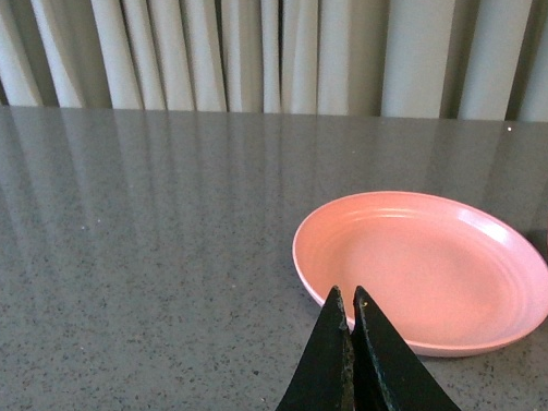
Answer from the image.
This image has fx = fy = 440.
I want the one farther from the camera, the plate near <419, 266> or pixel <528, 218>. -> That's pixel <528, 218>.
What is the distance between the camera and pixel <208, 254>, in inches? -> Pixel <208, 254> sits about 15.0 in away.
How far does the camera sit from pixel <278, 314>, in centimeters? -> About 31.6 cm from the camera.
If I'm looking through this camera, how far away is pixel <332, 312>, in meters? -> Around 0.086 m.
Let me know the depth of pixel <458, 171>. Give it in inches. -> Approximately 20.8 in.
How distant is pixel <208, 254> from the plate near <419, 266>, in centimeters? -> About 18.0 cm.
